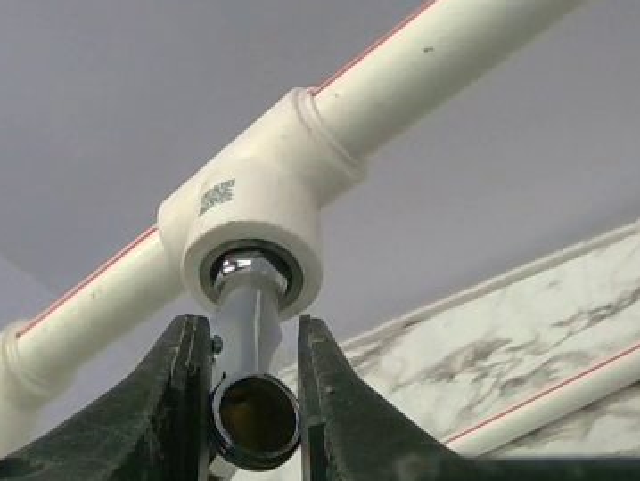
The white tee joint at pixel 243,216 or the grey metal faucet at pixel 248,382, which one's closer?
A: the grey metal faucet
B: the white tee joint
A

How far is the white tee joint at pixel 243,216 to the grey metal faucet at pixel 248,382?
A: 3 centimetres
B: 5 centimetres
B

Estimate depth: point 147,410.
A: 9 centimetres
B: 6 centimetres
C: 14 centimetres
A

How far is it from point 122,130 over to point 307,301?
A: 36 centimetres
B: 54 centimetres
B

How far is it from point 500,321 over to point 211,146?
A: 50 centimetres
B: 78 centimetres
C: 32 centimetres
C

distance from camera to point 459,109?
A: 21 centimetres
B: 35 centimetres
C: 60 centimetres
C

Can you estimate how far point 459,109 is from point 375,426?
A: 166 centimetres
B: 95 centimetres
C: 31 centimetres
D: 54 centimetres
D

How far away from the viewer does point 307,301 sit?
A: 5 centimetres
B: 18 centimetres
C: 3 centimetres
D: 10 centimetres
B

